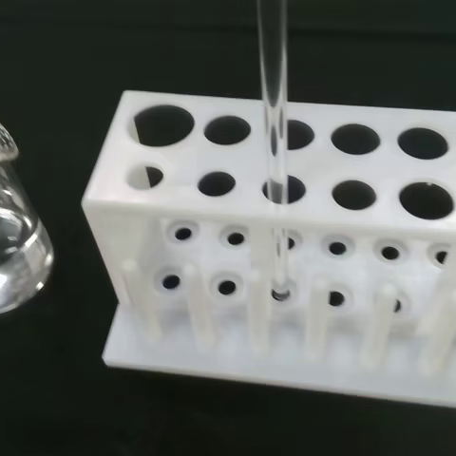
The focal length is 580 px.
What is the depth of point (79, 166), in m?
0.372
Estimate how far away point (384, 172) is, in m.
0.242
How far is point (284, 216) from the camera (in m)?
0.230
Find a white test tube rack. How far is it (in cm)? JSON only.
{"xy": [411, 222], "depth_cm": 22.4}
